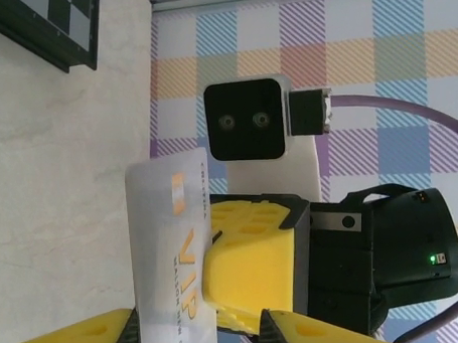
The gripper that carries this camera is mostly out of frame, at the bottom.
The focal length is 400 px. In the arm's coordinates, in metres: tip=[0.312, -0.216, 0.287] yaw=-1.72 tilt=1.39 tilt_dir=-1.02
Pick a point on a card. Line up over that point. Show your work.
Card: at (172, 260)
Spot straight below the gripper: (163, 328)
Error right in the image ≈ 0.003 m
Error up in the image ≈ 0.017 m
Image right, in the arm's axes = (cos(yaw), sin(yaw)) = (cos(-1.72), sin(-1.72)) = (-0.149, -0.989)
Image up, in the arm's axes = (-sin(yaw), cos(yaw)) = (0.989, -0.149)
Move = error right · image right + error up · image up = 0.003 · (-0.149, -0.989) + 0.017 · (0.989, -0.149) = (0.016, -0.005) m
New position = tip + move = (0.312, -0.216) + (0.016, -0.005) = (0.328, -0.221) m
Distance to move = √(0.016² + (-0.005)²) = 0.017 m
Lined up already (within 0.02 m)? 0.017 < 0.02, so yes
